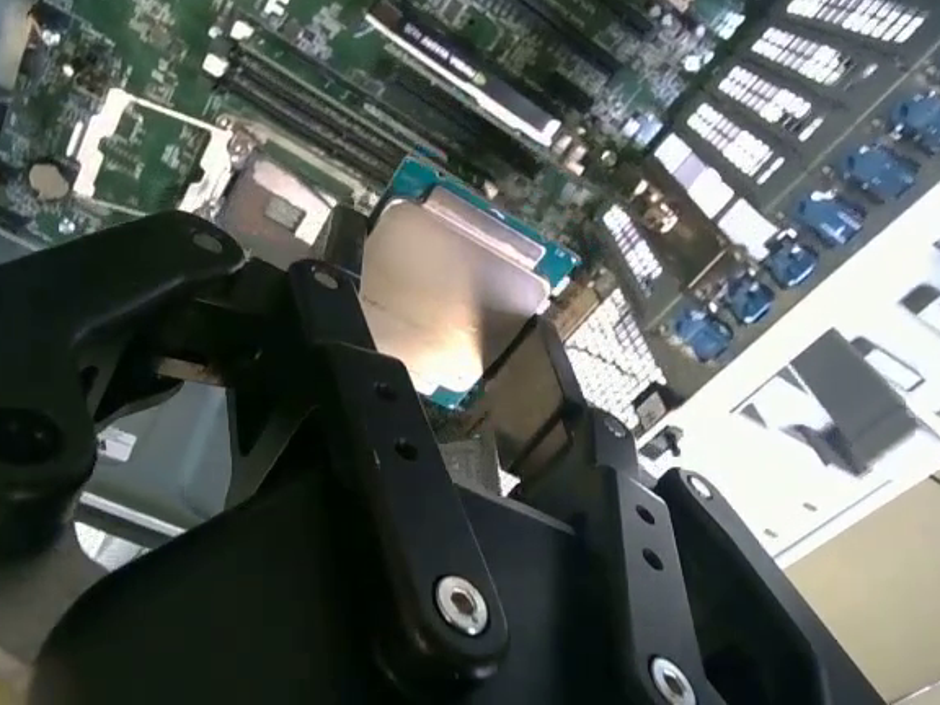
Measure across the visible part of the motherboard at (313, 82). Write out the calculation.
Real size ≈ 33.2 cm
Opposite edges: (18, 82), (689, 82)
Size in pixels = 689 − 18 = 671 px
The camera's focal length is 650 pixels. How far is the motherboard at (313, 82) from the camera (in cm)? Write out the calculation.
Distance from the camera = focal length × real size ÷ size in pixels = 650 × 33.2 ÷ 671 = 32.2 cm
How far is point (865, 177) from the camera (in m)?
0.215
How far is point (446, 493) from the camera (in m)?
0.074
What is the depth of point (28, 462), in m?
0.064
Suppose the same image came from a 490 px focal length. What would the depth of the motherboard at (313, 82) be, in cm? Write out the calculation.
Distance from the camera = focal length × real size ÷ size in pixels = 490 × 33.2 ÷ 671 = 24.2 cm
